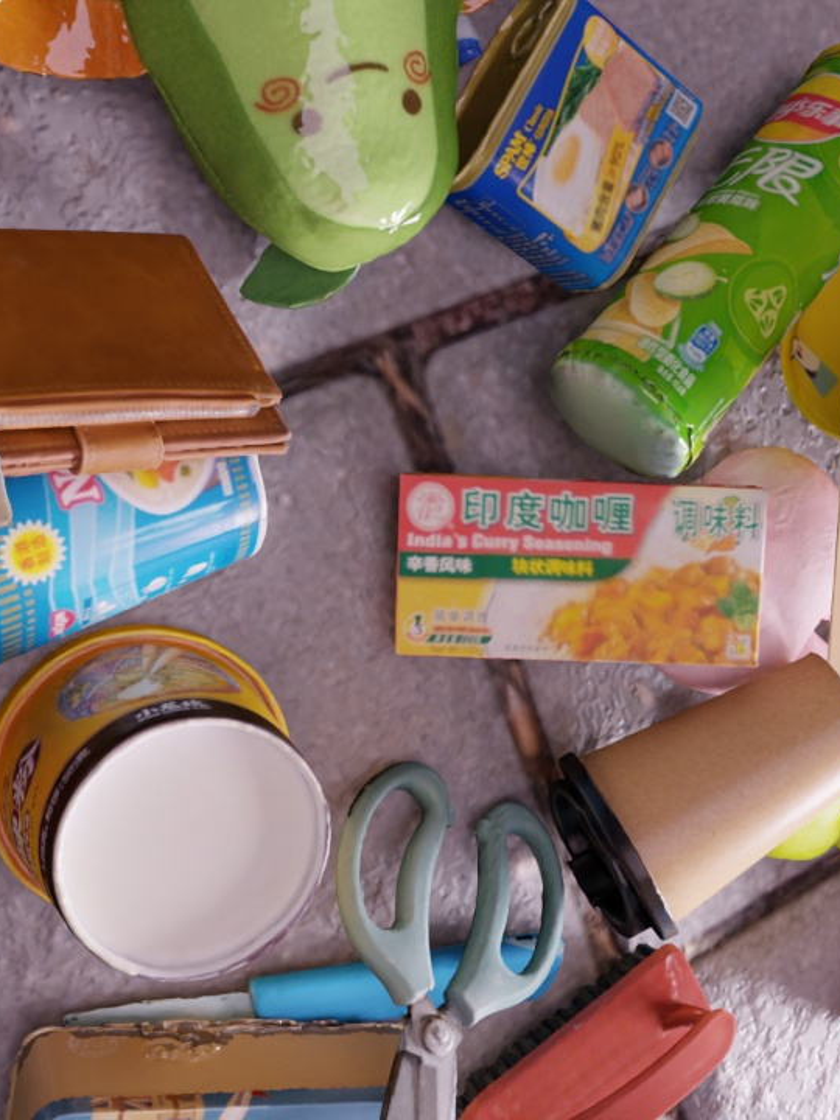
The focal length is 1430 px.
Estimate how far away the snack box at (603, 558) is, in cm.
61.0
